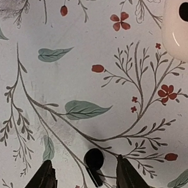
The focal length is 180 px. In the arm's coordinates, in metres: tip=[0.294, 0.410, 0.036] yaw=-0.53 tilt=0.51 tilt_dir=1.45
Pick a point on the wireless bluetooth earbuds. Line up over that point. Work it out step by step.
Wireless bluetooth earbuds: pixel (94, 158)
Going straight down, the gripper lands at: (93, 150)
Gap right in the picture ≈ 0.001 m
Gap up in the picture ≈ -0.006 m
Picture right, in the arm's axes = (cos(yaw), sin(yaw)) = (cos(-0.53), sin(-0.53)) = (0.863, -0.506)
Picture up, in the arm's axes = (-sin(yaw), cos(yaw)) = (0.506, 0.863)
Move = gap right × picture right + gap up × picture up = 0.001 × (0.863, -0.506) + (-0.006) × (0.506, 0.863) = (-0.002, -0.006) m
Goal = tip + move = (0.294, 0.410) + (-0.002, -0.006) = (0.292, 0.404) m
Distance to move = √((-0.002)² + (-0.006)²) = 0.006 m
Lined up before moving (within 0.02 m)? 0.006 < 0.02, so yes
